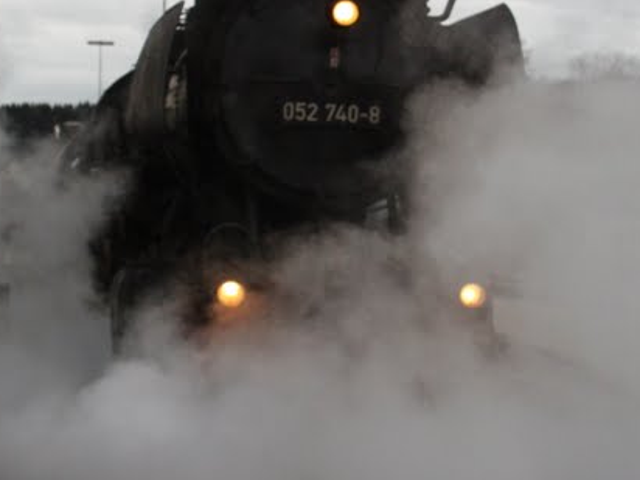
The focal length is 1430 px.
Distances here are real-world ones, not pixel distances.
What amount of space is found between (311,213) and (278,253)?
0.33 meters

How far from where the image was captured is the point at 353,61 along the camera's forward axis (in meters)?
8.88

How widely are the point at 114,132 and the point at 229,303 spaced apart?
3.69 m

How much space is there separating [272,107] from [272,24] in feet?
1.70

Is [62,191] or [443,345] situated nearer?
[443,345]

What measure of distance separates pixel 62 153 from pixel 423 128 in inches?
252

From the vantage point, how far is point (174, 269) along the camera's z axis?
918cm

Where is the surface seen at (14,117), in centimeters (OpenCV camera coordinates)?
(-475, -192, 2237)

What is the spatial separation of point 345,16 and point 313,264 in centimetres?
154

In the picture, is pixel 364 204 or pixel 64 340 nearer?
pixel 364 204

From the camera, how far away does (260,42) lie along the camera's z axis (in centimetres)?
878

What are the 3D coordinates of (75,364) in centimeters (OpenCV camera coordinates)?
(-199, 101, 1186)

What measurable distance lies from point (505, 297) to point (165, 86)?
8.60 feet

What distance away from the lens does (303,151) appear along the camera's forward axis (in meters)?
8.90

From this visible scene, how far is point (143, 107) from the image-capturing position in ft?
32.3

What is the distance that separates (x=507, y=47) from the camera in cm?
867

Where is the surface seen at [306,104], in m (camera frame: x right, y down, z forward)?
(-0.08, -0.84, 8.86)

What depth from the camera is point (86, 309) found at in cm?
1275

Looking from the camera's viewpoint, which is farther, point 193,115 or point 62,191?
point 62,191

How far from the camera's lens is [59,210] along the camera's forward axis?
13360 millimetres

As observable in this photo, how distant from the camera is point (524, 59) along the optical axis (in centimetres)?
868
